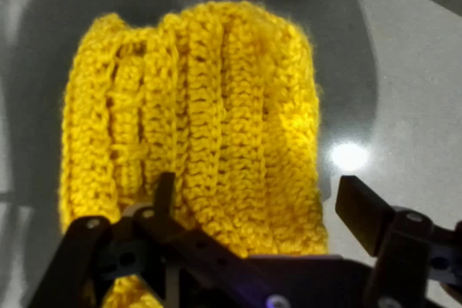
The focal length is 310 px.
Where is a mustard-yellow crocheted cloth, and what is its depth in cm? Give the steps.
Pixel: (205, 128)
Edges: (61, 135), (318, 126)
Apparent size = √((318 − 61)² + (135 − 126)²) = 257 px
Real size ≈ 13.1 cm
Depth = focal length × real size / apparent size = 310 × 13.1 / 257 = 15.8 cm
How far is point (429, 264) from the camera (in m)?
0.086
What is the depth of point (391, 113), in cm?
22.2
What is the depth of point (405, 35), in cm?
22.6
